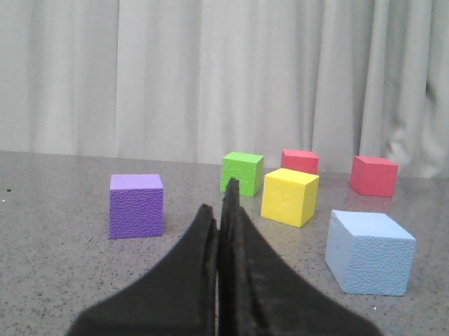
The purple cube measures 5.9 centimeters across.
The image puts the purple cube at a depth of 39.5 centimeters.
